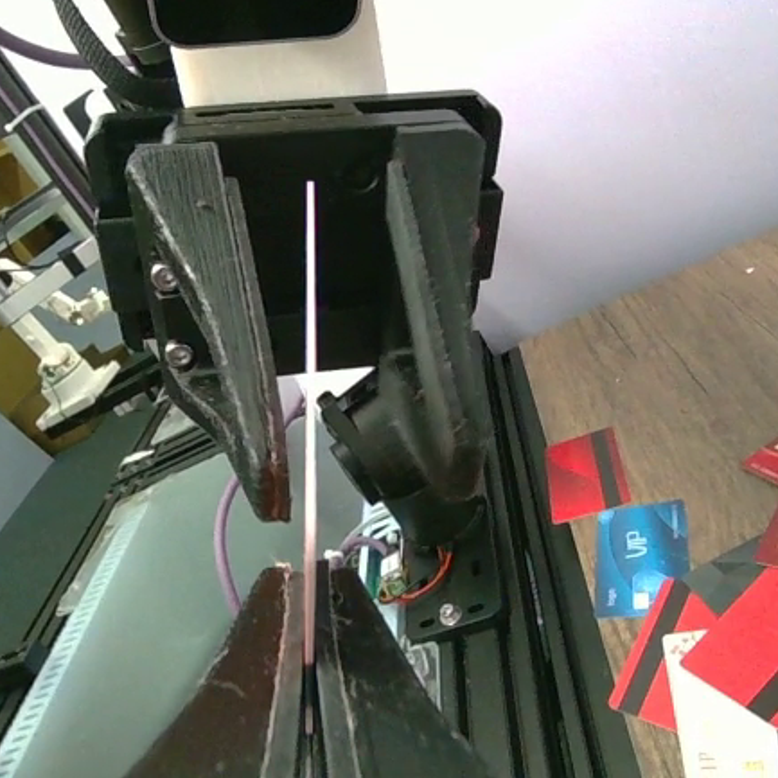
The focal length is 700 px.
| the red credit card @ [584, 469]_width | 5.3 cm. |
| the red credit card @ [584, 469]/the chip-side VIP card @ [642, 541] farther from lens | The red credit card. |
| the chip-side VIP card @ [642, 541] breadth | 5.1 cm. |
